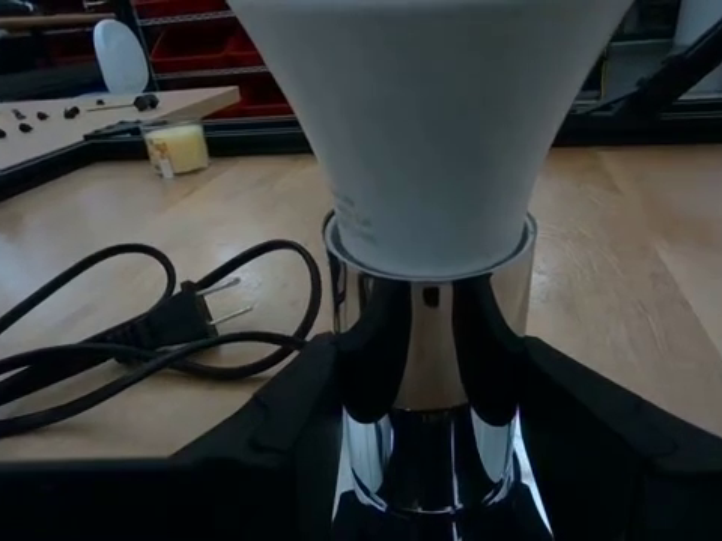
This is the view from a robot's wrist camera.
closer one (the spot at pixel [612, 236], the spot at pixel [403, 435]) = the spot at pixel [403, 435]
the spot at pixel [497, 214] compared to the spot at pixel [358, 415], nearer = the spot at pixel [497, 214]
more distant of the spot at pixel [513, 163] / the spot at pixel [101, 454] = the spot at pixel [101, 454]
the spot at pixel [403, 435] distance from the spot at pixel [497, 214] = 4.8 cm
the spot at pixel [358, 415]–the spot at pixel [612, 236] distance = 20.7 cm
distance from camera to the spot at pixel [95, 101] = 89.6 cm
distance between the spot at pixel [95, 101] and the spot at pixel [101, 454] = 91.3 cm
